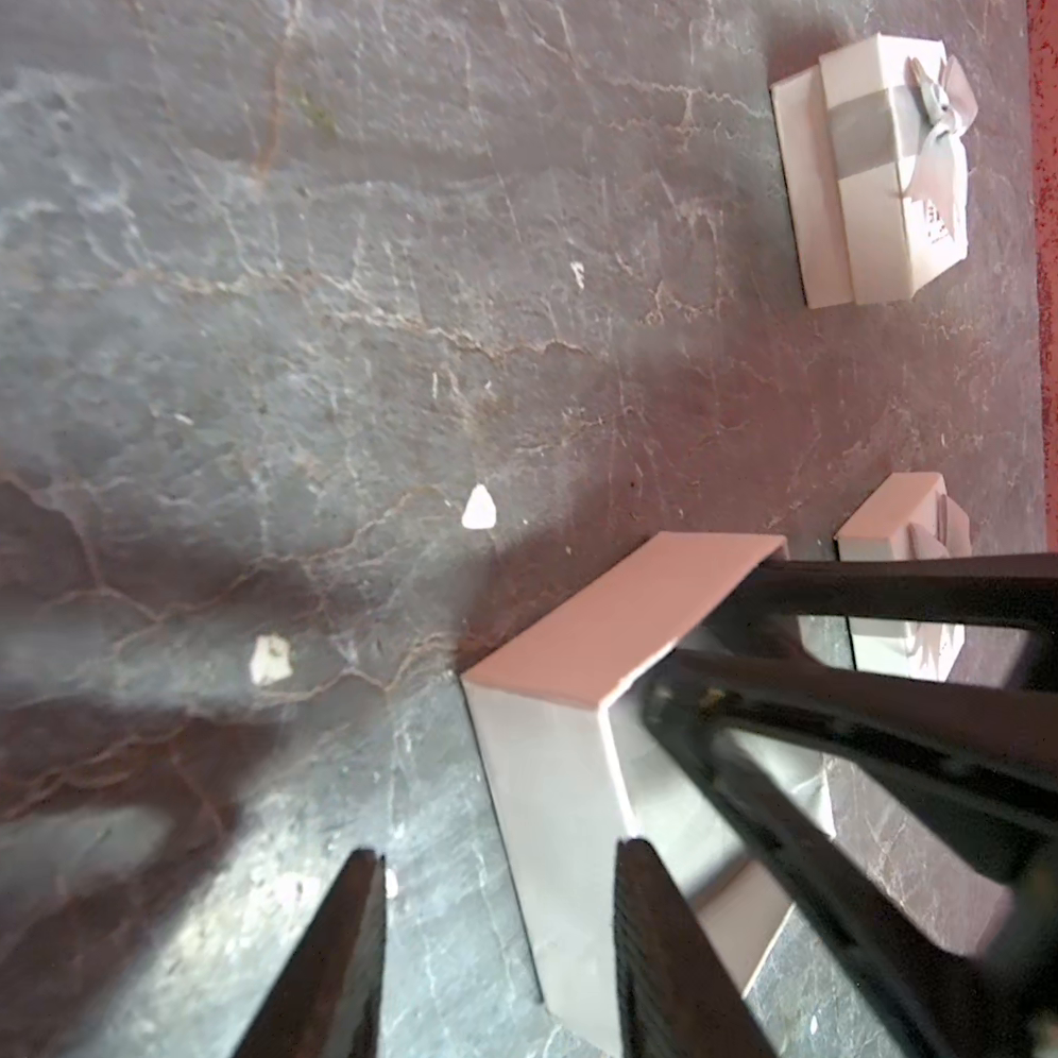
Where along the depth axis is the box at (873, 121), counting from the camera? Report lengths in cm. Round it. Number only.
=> 22
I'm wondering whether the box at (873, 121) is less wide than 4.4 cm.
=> No.
